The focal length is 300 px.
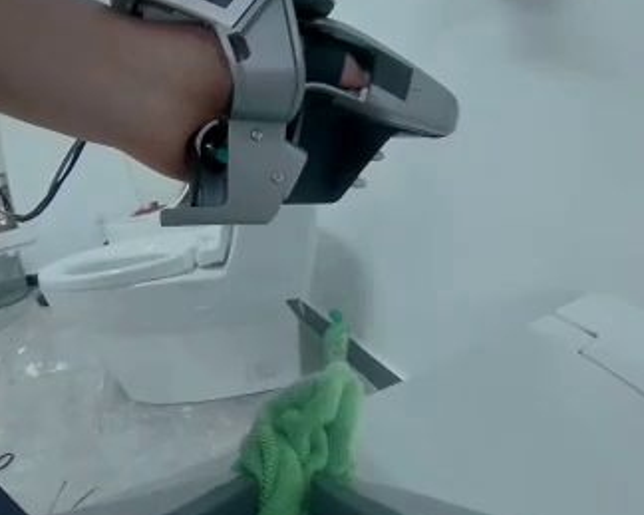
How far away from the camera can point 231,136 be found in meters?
0.136

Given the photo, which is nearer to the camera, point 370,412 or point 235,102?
point 235,102

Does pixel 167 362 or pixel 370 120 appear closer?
pixel 370 120

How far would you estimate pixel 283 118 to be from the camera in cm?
13.7

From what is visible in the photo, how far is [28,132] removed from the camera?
1.683m

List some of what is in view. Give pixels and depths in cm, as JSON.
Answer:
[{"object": "cloth", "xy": [293, 498], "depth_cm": 8.4}]

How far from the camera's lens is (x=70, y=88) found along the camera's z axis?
0.098 m

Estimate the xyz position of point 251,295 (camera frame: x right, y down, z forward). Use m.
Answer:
(-0.177, 0.093, 0.741)

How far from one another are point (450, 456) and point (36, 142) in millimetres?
2930

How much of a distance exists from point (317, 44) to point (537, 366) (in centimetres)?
25.2

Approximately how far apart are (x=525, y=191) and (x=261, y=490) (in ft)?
1.951

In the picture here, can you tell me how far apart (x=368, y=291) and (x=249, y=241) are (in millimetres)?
414

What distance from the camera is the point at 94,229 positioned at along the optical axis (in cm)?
201.8

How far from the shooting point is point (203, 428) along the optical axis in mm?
701

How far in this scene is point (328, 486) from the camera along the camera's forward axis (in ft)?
0.275

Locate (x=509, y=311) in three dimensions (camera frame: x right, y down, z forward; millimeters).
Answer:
(362, 89, 534)

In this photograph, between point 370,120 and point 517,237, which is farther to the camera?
point 517,237

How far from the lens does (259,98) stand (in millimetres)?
125
